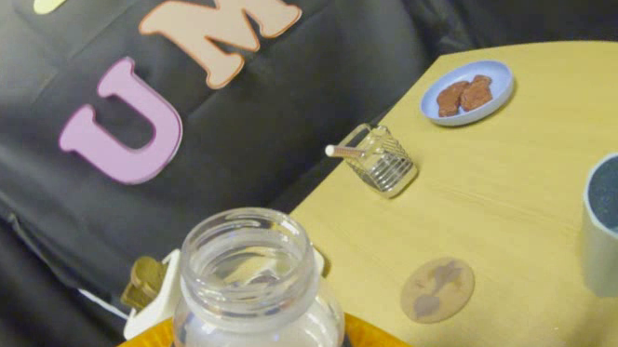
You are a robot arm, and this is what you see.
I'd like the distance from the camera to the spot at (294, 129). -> 721 millimeters
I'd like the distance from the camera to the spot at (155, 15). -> 564 millimeters
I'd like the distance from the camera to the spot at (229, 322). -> 80 millimeters
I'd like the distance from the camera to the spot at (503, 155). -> 363 millimeters
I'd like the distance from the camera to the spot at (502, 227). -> 283 millimeters
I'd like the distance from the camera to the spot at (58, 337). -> 408 millimeters
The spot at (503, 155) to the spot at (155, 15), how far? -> 765 millimeters
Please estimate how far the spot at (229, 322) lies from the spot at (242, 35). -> 712 millimeters
